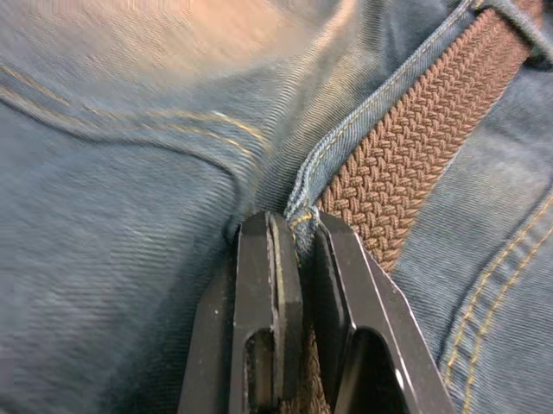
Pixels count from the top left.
Is the distance from the camera to the belt at (406, 164) greater than the distance to the surface at (223, 295)? Yes or no?
Answer:
yes
How long would a straight line from the surface at (409, 123) to the surface at (466, 350) be?
Answer:
approx. 0.071 metres
What's the depth to the surface at (438, 326)?
Answer:
approx. 0.097 metres
Depth-wise, the surface at (266, 226) or the surface at (445, 171): which comes first?
Answer:
the surface at (266, 226)
Which is nearer to the camera, would you say: the surface at (301, 184) or the surface at (409, 123)?
Answer:
the surface at (301, 184)
